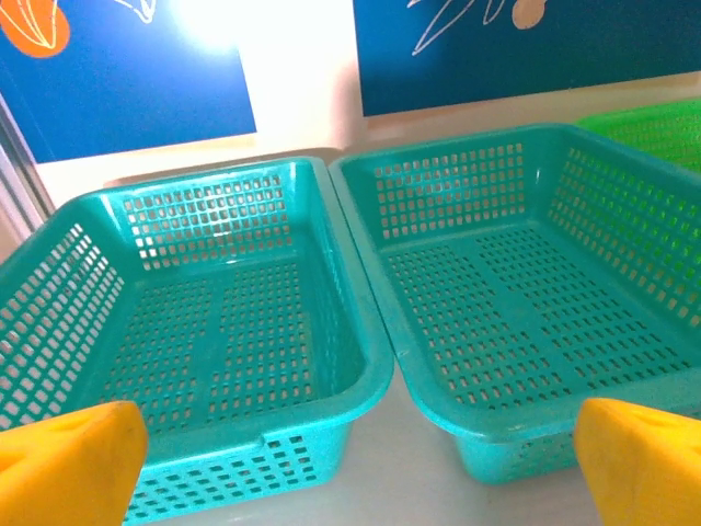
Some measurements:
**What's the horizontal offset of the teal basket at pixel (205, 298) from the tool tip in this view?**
15.2 centimeters to the left

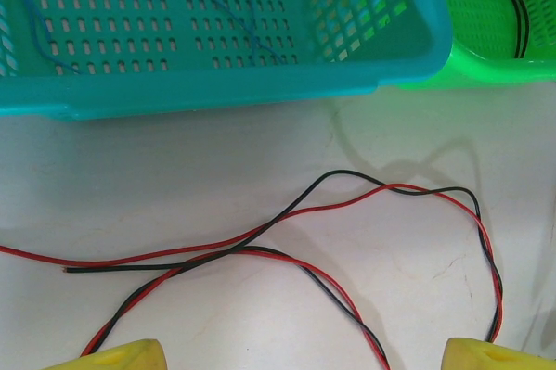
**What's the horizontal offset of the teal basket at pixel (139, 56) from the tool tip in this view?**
10.9 centimeters to the left

